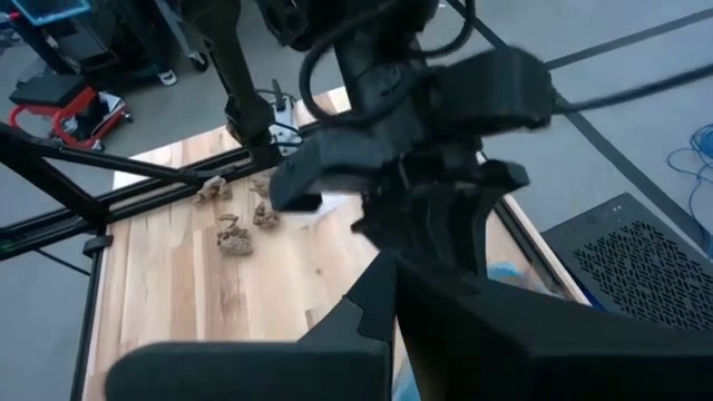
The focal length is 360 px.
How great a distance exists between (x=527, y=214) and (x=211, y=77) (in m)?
2.076

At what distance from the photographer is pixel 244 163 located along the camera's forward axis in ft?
2.550

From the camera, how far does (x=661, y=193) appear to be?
144.1cm

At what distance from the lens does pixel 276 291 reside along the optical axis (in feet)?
1.996

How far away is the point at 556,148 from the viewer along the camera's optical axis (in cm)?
165.1

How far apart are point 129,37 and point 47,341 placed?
1884 millimetres

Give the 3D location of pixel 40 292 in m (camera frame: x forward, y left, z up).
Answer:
(1.613, 1.431, -0.407)

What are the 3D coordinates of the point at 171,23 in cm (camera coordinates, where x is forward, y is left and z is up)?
(226.0, 117.9, 112.8)

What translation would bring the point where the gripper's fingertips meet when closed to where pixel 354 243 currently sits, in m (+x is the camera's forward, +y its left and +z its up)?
(0.530, 0.015, -0.054)

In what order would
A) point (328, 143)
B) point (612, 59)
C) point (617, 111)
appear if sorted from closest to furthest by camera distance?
1. point (328, 143)
2. point (617, 111)
3. point (612, 59)

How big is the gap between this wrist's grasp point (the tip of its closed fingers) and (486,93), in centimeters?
12.1

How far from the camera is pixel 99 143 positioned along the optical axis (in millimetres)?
2068

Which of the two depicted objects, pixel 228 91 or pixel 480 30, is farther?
pixel 480 30

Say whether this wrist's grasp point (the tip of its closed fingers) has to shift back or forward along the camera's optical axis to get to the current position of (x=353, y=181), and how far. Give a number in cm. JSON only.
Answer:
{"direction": "forward", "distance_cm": 7.7}

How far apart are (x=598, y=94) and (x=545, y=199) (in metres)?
0.779

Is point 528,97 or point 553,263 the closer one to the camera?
point 528,97

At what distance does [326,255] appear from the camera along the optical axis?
2.077ft

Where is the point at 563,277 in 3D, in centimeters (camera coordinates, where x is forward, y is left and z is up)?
(53.7, -30.8, -11.3)

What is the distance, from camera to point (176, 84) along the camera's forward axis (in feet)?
7.787

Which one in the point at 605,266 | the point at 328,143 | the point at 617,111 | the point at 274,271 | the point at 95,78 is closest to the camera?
the point at 328,143

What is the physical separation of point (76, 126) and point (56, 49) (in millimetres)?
493

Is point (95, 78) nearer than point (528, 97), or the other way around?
point (528, 97)

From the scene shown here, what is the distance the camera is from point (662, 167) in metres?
1.507

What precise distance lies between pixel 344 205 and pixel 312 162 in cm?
52.4

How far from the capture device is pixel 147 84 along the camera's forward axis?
95.40 inches

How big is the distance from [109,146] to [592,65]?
9.117 feet

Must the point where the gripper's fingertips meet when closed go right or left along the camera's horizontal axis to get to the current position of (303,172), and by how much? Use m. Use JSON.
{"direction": "left", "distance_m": 0.036}
